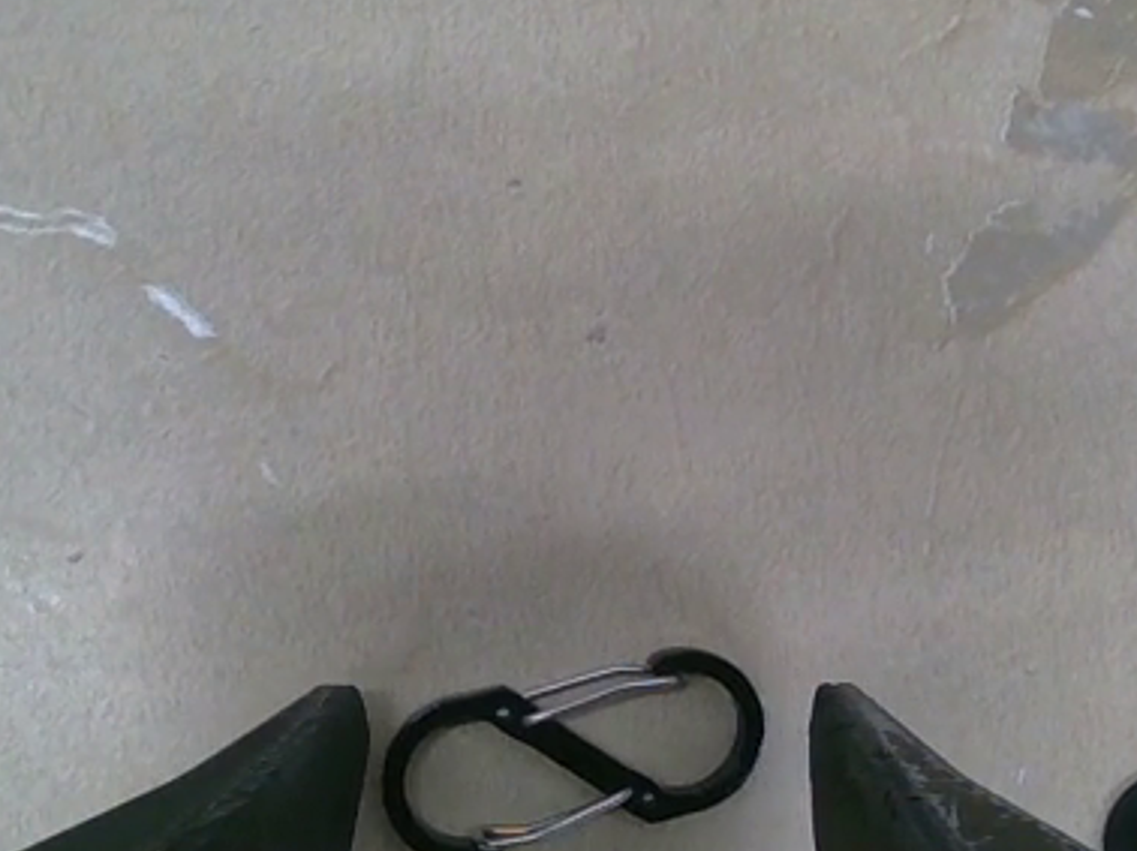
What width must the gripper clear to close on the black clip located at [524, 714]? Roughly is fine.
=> 2 cm, roughly.
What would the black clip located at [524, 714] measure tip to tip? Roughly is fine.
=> around 5 cm
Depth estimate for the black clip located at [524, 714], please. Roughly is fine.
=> 16 cm.
